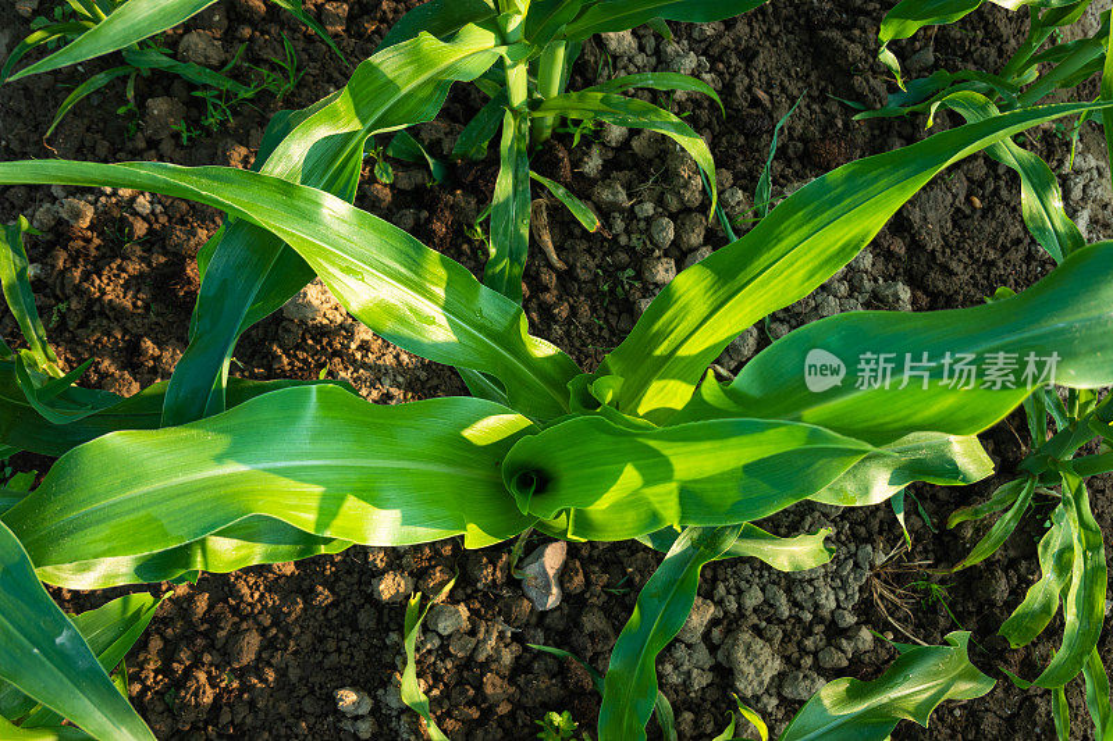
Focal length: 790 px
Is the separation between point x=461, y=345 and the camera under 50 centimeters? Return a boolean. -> true
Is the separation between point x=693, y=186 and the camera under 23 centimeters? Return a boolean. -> false
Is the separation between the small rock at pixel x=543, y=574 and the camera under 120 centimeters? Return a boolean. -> true
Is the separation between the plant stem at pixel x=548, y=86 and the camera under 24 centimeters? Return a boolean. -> false
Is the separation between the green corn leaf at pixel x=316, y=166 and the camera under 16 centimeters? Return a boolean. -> false
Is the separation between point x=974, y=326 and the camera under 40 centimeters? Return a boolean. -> true
